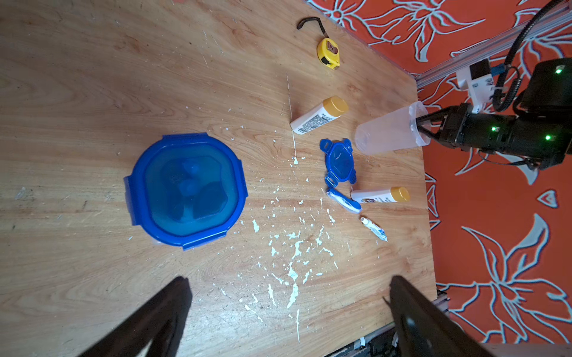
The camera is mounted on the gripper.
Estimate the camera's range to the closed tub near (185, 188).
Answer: 15.8 centimetres.
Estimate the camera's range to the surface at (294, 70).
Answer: 42.9 centimetres.
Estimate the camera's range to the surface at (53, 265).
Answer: 21.0 centimetres.
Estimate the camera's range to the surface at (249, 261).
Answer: 32.3 centimetres.
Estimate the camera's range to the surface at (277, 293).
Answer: 34.3 centimetres.
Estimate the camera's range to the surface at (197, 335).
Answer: 27.1 centimetres.
